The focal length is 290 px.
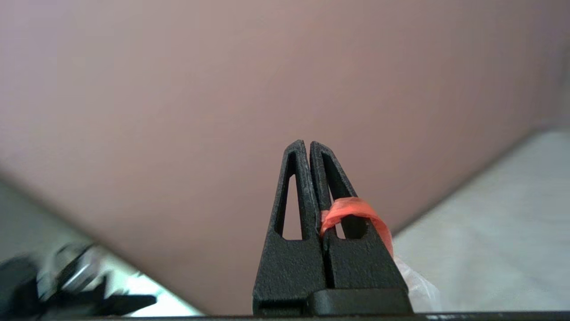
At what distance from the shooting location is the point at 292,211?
2.476ft
